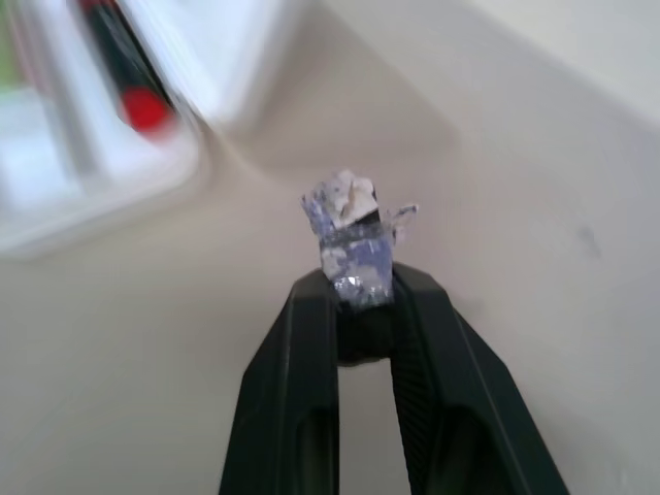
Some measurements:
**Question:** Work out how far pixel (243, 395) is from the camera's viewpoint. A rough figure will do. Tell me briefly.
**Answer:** Its depth is about 6 centimetres.

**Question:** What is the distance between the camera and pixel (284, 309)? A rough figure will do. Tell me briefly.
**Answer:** That's 7 centimetres.

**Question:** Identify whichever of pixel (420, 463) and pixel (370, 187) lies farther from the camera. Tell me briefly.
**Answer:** Pixel (370, 187) is further.

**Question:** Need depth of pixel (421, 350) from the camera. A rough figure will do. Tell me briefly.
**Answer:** I'd say 7 centimetres.

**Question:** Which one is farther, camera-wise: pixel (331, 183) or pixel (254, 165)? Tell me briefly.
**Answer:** The farther one is pixel (254, 165).

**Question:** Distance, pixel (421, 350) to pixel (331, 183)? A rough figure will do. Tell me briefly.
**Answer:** Approximately 5 centimetres.

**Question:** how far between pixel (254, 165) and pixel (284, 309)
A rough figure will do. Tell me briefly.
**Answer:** Close to 10 centimetres.

